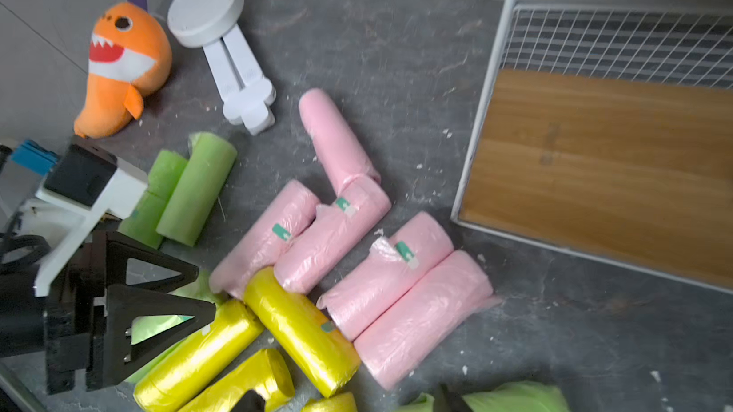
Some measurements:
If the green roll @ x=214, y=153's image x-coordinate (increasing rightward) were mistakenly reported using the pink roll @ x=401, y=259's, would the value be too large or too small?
too large
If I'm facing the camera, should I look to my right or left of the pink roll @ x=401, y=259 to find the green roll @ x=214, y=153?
right
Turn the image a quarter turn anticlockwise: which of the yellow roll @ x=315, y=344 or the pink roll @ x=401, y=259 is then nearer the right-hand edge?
the yellow roll
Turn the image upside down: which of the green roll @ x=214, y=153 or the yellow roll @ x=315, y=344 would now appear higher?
the yellow roll
